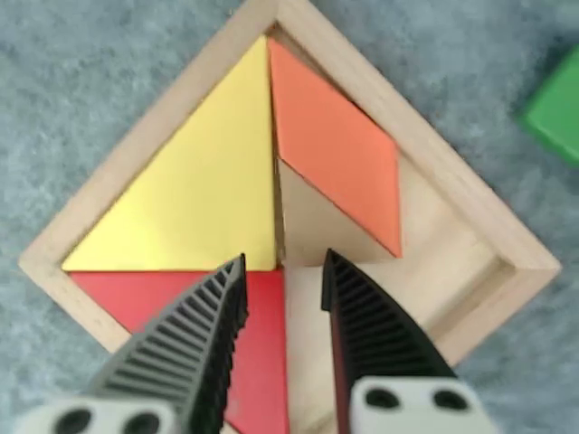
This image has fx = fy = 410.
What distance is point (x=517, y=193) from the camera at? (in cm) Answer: 12 cm
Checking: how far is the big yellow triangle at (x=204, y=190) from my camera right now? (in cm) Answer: 12 cm
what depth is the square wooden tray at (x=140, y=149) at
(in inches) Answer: 5 in
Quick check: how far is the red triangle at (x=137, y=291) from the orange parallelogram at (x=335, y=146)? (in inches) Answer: 3 in
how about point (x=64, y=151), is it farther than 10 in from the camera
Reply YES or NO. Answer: NO
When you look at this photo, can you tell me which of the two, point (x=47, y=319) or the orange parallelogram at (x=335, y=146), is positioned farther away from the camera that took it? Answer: point (x=47, y=319)
